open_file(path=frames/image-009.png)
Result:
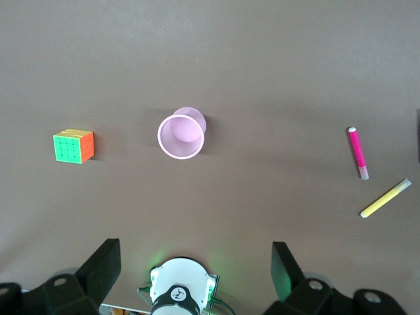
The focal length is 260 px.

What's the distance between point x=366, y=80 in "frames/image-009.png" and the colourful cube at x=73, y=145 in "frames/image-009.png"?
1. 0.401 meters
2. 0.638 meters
2.
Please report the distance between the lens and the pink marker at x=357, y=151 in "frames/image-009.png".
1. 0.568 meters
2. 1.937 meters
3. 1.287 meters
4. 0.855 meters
1.
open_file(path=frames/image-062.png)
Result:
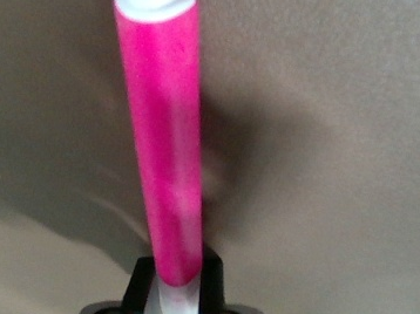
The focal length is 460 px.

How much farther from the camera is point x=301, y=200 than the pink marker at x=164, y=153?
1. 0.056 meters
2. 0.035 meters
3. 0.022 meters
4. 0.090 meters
2.
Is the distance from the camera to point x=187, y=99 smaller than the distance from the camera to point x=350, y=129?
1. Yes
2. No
1.
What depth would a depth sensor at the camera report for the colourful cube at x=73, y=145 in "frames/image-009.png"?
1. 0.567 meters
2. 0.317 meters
1.
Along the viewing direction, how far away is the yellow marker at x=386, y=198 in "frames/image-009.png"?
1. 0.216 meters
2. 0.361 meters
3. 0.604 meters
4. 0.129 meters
3.
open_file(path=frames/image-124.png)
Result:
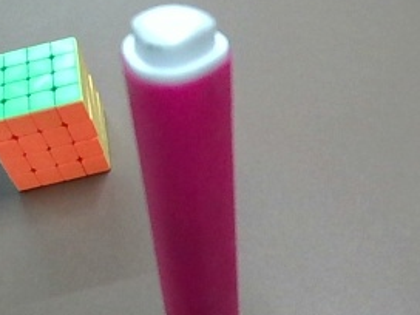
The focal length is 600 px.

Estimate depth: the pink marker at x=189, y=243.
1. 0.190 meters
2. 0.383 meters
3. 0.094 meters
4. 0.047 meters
3.
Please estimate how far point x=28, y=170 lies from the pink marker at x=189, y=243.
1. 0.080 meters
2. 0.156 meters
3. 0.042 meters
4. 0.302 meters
4.
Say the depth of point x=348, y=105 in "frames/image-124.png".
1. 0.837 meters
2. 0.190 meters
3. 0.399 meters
3.
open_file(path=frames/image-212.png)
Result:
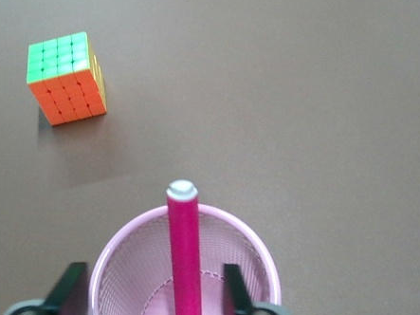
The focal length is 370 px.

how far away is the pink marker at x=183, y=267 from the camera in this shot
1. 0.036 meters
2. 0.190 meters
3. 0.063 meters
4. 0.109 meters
2.
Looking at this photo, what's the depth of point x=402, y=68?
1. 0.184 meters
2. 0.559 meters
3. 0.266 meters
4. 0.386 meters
4.
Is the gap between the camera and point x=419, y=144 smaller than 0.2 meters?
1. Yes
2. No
2.
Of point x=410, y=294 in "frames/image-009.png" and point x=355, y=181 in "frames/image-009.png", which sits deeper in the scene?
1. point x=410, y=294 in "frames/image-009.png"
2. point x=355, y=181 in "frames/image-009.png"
1.
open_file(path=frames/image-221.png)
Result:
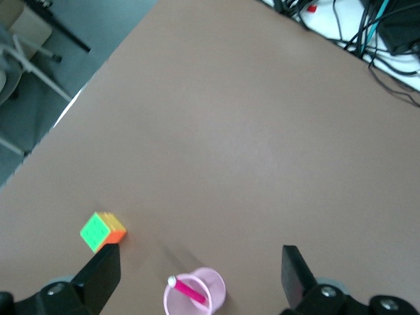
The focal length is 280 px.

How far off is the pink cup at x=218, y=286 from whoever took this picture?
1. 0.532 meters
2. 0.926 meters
1.
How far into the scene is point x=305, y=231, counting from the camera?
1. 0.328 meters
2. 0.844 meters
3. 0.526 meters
3.
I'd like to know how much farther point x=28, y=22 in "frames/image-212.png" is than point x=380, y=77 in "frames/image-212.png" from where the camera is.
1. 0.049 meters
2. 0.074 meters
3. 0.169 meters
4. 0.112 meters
4.
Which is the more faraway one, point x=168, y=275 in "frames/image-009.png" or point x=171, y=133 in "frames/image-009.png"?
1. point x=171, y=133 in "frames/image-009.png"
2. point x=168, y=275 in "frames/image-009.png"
2.
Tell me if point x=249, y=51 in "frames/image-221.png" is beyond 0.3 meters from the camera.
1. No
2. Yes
2.
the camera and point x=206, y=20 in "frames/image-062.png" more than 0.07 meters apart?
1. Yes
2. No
1.
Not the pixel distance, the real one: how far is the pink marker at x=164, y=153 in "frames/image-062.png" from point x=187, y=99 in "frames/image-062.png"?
0.014 meters
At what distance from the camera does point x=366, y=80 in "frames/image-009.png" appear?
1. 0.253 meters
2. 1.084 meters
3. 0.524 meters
3.
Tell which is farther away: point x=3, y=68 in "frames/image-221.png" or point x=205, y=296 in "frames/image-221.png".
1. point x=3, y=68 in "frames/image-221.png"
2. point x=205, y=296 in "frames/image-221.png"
1.
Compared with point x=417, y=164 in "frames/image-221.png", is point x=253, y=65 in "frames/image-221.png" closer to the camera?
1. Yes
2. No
2.
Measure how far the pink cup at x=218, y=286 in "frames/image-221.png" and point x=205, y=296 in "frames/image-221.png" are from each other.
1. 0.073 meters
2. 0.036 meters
2.
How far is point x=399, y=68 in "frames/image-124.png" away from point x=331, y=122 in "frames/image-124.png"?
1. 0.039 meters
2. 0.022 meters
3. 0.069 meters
3.
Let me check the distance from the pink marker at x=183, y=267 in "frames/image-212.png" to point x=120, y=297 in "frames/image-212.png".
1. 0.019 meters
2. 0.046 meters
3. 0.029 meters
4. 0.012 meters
2.
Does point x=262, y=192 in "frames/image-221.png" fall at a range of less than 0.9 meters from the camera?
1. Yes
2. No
1.
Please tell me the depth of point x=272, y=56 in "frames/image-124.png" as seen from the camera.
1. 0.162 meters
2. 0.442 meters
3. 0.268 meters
2.
